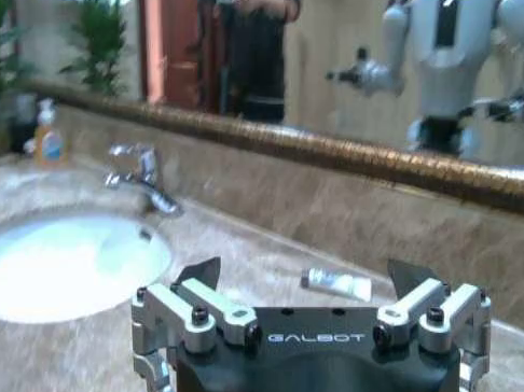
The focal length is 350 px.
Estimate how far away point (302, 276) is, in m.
0.613
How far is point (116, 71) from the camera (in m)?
1.485
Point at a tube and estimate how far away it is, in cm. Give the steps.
Position in the image: (335, 284)
Edges: (301, 276), (371, 290)
Size in pixels = sqrt((371 - 301)^2 + (290 - 276)^2) = 71 px
Actual size ≈ 11.9 cm
Depth = focal length * actual size / size in pixels = 350 * 11.9 / 71 = 58.7 cm
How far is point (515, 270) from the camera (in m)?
0.504
